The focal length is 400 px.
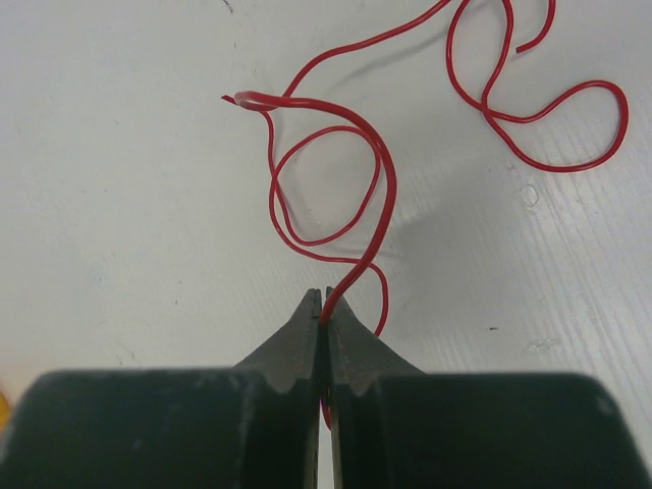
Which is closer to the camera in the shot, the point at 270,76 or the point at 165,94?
the point at 270,76

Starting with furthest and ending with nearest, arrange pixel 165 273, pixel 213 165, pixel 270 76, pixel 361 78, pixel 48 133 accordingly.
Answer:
pixel 48 133 > pixel 165 273 > pixel 213 165 > pixel 270 76 > pixel 361 78

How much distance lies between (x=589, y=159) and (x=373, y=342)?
155 mm

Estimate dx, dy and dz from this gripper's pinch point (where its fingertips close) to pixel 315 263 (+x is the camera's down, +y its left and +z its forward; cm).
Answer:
(-0.9, 0.6, 9.4)

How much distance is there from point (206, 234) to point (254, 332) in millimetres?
74

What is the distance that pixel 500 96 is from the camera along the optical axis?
0.629 ft

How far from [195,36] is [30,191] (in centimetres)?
20.8

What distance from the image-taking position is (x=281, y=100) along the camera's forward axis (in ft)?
0.773

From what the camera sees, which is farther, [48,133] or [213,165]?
[48,133]

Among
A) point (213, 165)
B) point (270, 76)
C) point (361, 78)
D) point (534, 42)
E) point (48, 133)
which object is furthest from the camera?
point (48, 133)

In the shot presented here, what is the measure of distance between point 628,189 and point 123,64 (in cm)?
31.4

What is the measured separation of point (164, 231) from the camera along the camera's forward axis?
28.5cm

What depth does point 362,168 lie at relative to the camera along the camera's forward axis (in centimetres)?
22.3

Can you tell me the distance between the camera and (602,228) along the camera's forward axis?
0.184m

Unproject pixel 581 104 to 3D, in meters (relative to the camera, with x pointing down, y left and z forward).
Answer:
(-0.067, -0.116, 0.180)

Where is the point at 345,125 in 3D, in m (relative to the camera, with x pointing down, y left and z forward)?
(-0.070, -0.011, 0.223)

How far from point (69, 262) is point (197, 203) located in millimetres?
147

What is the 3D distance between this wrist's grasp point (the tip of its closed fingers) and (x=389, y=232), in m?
0.086

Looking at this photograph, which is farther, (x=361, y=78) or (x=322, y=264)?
(x=322, y=264)

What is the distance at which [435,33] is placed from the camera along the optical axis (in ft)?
0.652

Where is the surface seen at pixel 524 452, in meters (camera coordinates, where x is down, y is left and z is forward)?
(0.015, -0.015, 0.029)

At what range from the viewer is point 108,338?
0.325 m

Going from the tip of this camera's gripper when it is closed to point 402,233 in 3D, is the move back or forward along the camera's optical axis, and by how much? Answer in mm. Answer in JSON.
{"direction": "forward", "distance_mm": 70}

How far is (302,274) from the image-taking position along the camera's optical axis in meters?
0.248

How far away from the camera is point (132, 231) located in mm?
297

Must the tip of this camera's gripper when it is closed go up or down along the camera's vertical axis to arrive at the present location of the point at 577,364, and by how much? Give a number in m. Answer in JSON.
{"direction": "down", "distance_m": 0.039}

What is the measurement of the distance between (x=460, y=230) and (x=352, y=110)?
0.088 metres
